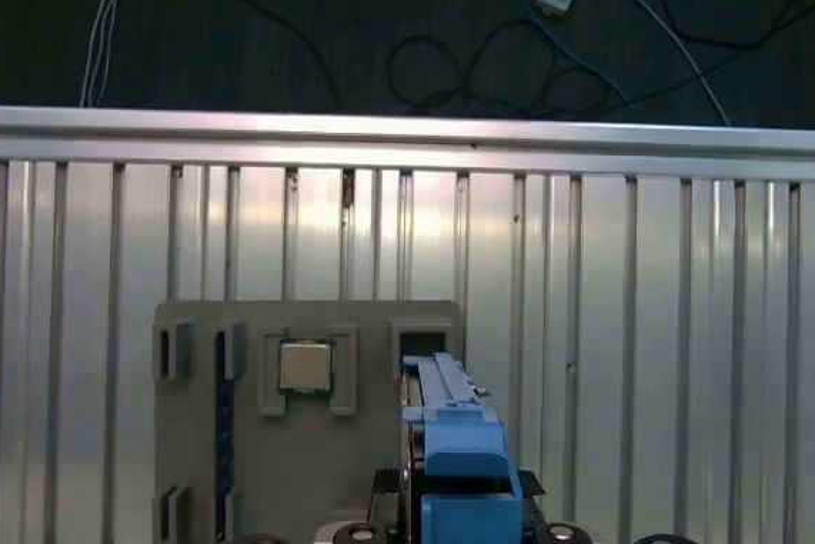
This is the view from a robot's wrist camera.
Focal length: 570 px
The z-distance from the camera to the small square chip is 0.371 metres.
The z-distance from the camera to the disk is 0.121 metres.
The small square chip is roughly 0.035 metres across.
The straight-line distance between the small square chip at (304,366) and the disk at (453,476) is 0.263 metres.
